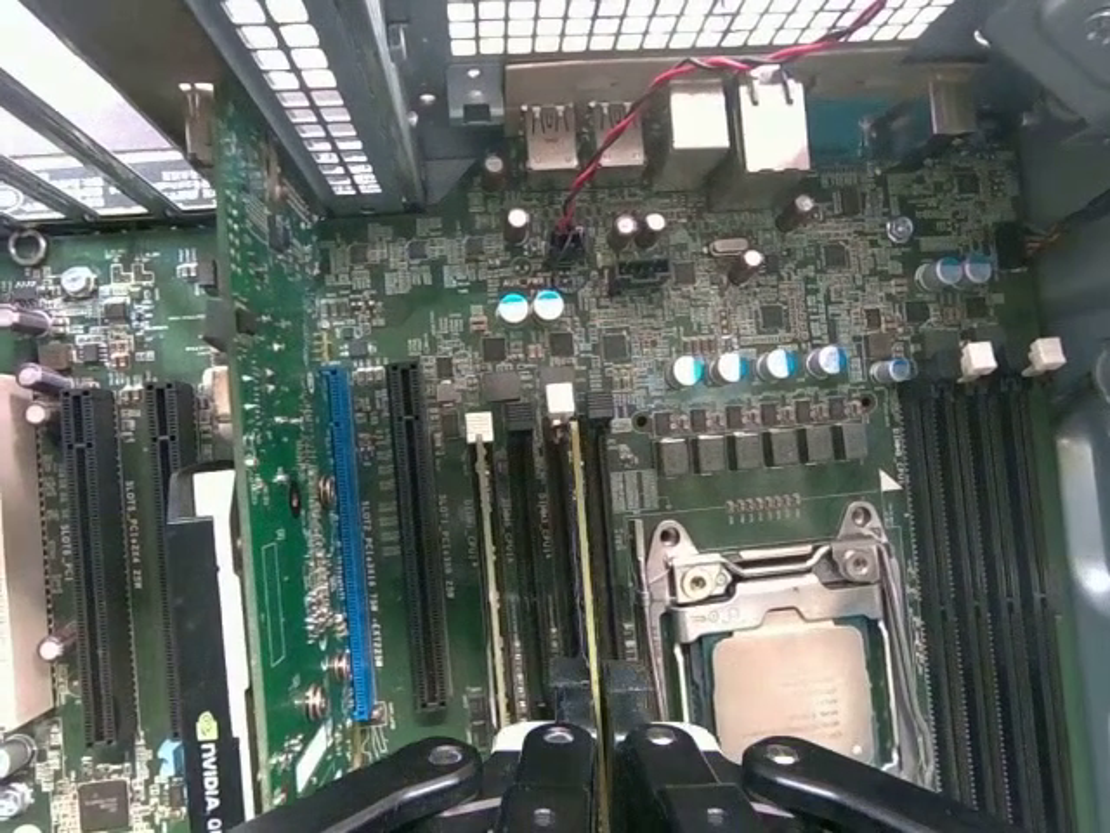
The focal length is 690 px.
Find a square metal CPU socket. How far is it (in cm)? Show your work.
Position in the image: (772, 642)
Endpoints: (713, 687), (870, 685)
Size in pixels = sqrt((870 - 713)^2 + (687 - 685)^2) = 157 px
Real size ≈ 4.4 cm
Distance from the camera = focal length * real size / size in pixels = 690 * 4.4 / 157 = 19.3 cm
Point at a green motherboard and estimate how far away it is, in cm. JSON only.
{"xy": [434, 278], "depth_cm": 18.9}
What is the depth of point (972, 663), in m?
0.195
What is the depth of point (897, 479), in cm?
19.7
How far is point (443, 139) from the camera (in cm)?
18.1
